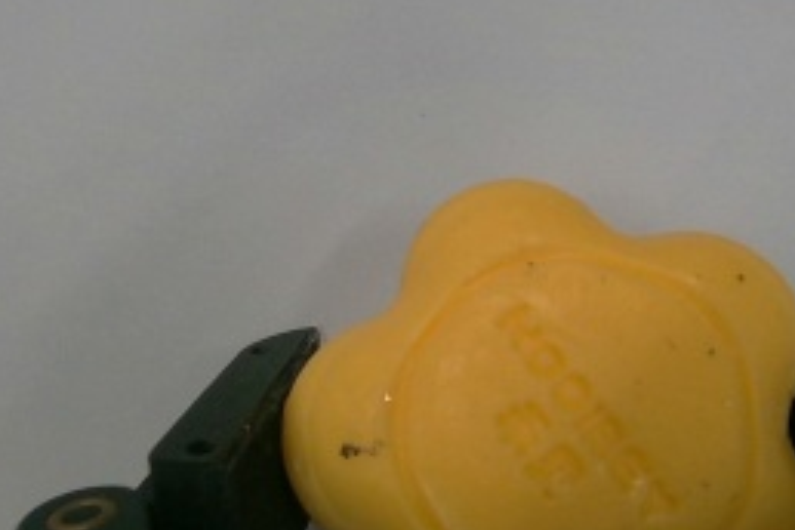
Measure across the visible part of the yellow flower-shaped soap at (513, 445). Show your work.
True size ≈ 5.4 cm
Edges: (290, 470), (786, 415)
Size in pixels = sqrt((786 - 290)^2 + (470 - 415)^2) = 499 px
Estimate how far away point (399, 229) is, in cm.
11.6
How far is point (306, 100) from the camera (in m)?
0.124
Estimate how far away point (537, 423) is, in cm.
6.5
